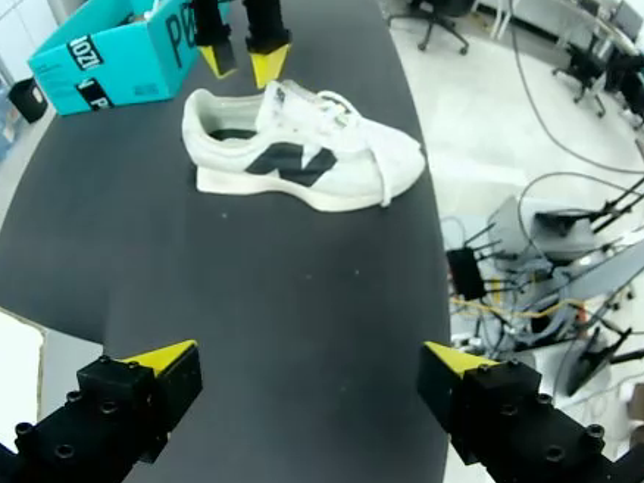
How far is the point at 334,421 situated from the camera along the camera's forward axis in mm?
277

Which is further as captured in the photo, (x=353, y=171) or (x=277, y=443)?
(x=353, y=171)

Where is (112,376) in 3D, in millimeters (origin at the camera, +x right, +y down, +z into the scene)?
(-56, 37, 64)

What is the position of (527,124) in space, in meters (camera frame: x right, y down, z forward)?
(1.383, -0.763, 1.642)

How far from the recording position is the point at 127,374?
0.219 feet

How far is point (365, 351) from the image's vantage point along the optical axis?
30.9cm

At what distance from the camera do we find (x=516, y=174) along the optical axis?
4.745 feet

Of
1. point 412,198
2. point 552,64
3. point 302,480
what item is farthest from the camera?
point 552,64

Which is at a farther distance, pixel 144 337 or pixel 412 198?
pixel 412 198

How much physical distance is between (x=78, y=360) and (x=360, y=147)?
412 millimetres

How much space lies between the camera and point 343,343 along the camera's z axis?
31.1cm

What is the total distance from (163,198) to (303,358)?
10.33 inches

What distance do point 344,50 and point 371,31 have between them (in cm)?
12.4

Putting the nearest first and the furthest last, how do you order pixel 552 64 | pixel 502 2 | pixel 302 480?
pixel 302 480 → pixel 502 2 → pixel 552 64

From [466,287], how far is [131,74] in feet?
3.647

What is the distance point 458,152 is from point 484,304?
0.840 m

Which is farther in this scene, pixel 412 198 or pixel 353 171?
pixel 412 198

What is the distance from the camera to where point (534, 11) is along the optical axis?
212.2cm

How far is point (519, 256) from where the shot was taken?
0.923 meters

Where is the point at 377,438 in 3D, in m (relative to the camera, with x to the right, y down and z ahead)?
(0.058, 0.204, 0.272)

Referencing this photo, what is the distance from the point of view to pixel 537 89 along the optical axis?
1863 mm

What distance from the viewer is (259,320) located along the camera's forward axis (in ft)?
1.031

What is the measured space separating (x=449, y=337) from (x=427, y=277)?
7.6 cm
